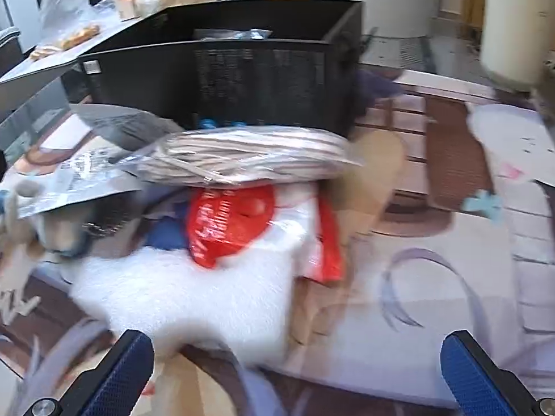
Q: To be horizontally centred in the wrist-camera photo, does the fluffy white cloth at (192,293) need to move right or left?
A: right
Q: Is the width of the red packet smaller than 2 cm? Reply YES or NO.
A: NO
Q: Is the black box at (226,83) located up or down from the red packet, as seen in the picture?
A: up
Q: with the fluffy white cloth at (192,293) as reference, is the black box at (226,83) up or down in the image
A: up
